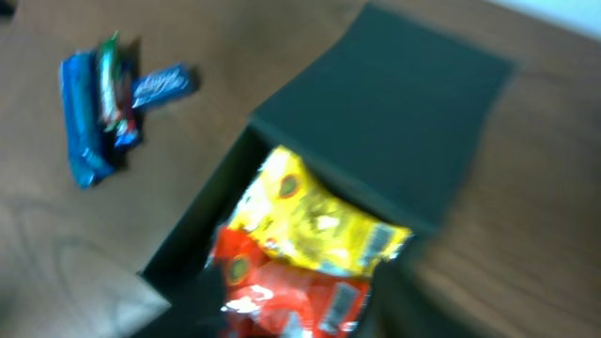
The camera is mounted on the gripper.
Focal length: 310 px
With the lid as the reference, is the blue packet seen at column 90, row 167 to its left or right in the image? left
The blue packet won't move. To reach it, does the lid go up or down in the image? down
Would advancing the gripper 50 cm along its pointing direction carry the fingertips beyond the point level with the lid? Yes or no? Yes
